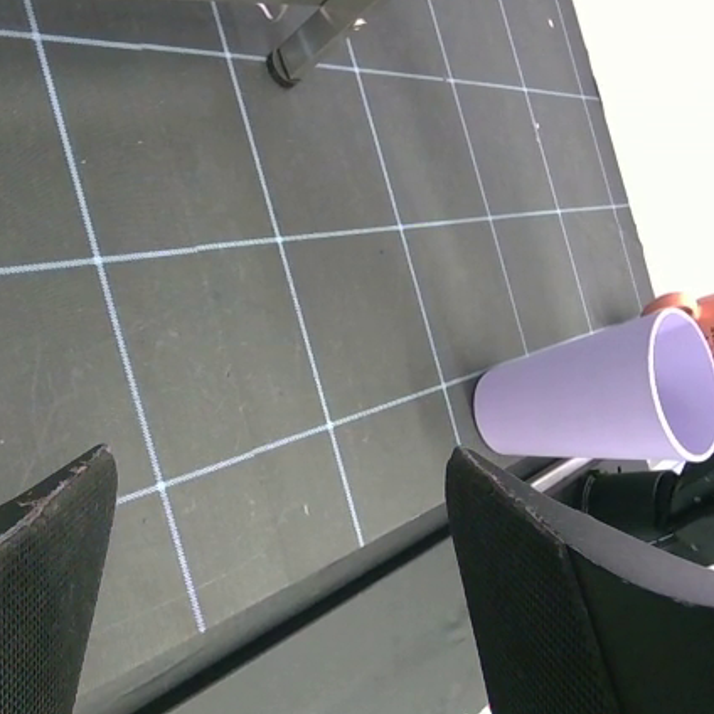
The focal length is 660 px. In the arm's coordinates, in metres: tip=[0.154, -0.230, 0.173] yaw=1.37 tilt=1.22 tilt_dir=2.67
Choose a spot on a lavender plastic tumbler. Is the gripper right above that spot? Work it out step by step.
Lavender plastic tumbler: at (627, 389)
Going straight down, the gripper lands at: (50, 510)
Gap right in the image ≈ 0.264 m
Gap up in the image ≈ 0.069 m
Image right, in the arm's axes = (cos(yaw), sin(yaw)) = (cos(1.37), sin(1.37)) = (0.199, 0.980)
Image up, in the arm's axes = (-sin(yaw), cos(yaw)) = (-0.980, 0.199)
Move = gap right * image right + gap up * image up = 0.264 * (0.199, 0.980) + 0.069 * (-0.980, 0.199) = (-0.015, 0.272) m
Goal = tip + move = (0.154, -0.230) + (-0.015, 0.272) = (0.139, 0.042) m
Length of the move = sqrt((-0.015)^2 + 0.272^2) = 0.272 m
Lined up (within 0.02 m)? 0.272 >= 0.02, so no
